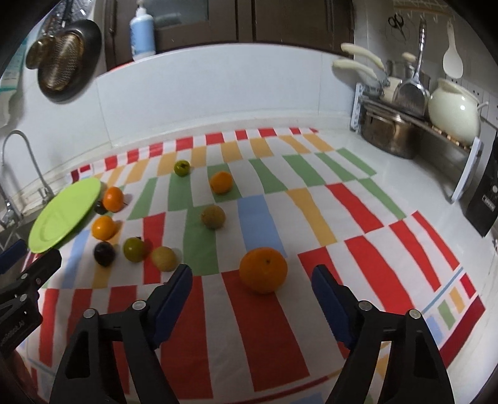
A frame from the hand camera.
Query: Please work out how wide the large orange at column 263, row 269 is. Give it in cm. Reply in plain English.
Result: I'd estimate 4.2 centimeters.
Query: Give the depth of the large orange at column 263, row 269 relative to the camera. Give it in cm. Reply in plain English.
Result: 15.0 centimeters from the camera.
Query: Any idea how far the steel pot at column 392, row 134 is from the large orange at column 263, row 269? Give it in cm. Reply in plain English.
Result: I get 49.8 centimeters.
